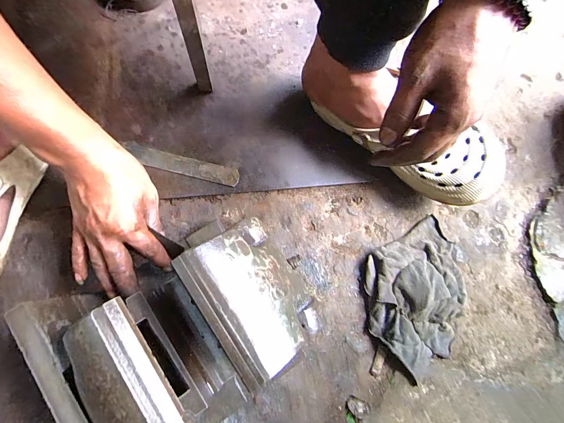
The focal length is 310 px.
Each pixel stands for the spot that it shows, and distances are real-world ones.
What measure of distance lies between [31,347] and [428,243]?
41.7cm

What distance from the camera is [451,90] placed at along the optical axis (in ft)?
0.67

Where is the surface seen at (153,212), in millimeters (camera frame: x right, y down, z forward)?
(-132, 1, 319)

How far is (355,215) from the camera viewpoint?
411 mm

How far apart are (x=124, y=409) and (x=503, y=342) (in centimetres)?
41.6

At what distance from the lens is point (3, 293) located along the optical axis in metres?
0.37

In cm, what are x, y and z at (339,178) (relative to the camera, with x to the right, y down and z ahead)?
(7.7, -4.5, 41.6)

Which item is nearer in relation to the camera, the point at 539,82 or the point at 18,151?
the point at 18,151

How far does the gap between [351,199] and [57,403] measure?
35.8 centimetres

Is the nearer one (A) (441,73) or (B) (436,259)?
(A) (441,73)

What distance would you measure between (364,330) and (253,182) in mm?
231

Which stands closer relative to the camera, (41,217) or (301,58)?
(41,217)

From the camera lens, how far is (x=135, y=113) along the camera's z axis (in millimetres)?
420

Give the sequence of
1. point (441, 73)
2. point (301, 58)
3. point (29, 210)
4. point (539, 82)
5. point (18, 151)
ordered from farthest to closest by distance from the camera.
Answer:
point (539, 82) → point (301, 58) → point (29, 210) → point (18, 151) → point (441, 73)

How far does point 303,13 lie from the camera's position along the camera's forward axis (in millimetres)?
477

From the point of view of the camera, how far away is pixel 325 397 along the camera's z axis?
1.204 ft

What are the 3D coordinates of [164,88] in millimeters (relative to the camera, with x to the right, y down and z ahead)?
(-164, -172, 433)

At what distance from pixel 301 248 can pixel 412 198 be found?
17.0 cm

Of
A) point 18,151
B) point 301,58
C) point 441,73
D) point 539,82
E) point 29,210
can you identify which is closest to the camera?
point 441,73

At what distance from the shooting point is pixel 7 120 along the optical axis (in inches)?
9.42

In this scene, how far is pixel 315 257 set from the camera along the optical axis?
0.40 m

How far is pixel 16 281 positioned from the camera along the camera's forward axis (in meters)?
0.38

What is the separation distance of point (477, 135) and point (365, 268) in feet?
0.67
